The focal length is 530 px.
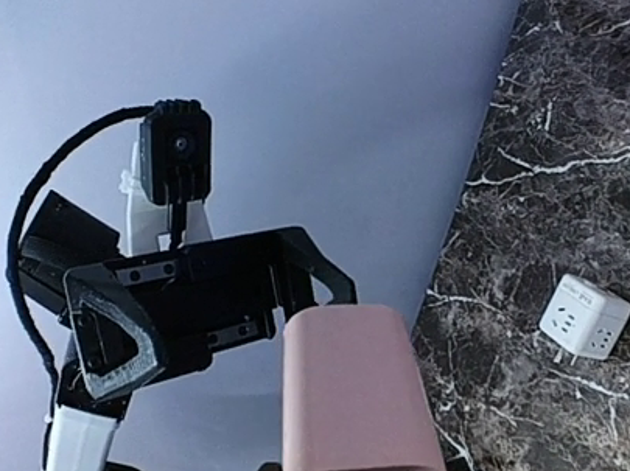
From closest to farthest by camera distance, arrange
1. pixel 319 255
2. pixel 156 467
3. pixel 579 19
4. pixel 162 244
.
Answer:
pixel 319 255 < pixel 162 244 < pixel 579 19 < pixel 156 467

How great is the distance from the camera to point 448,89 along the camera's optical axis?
0.741m

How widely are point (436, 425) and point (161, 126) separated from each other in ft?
1.709

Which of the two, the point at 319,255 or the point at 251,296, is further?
the point at 251,296

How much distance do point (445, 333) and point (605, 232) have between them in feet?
0.858

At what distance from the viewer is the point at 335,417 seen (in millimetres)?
85

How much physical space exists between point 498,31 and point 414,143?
0.233 meters

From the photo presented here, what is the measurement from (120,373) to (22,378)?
0.525 meters

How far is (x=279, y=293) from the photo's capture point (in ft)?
1.023

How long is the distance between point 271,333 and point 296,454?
0.244 metres

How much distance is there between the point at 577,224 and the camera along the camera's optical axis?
50.9 cm

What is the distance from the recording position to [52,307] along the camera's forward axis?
1.126ft

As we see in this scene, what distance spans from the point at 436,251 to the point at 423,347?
0.159 metres

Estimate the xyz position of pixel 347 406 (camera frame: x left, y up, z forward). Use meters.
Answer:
(-0.005, -0.029, 0.087)

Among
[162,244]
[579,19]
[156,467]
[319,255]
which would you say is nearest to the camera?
[319,255]

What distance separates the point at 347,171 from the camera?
0.719m

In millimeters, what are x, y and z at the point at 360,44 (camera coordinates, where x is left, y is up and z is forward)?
(-59, 259, 689)

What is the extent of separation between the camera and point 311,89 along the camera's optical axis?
681mm

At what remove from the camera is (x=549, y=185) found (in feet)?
1.846

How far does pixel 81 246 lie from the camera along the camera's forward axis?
326 mm

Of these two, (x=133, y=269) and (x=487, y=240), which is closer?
(x=133, y=269)

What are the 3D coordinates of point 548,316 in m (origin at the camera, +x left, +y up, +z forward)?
(-0.210, -0.075, 0.446)

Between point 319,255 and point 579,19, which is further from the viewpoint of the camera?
point 579,19
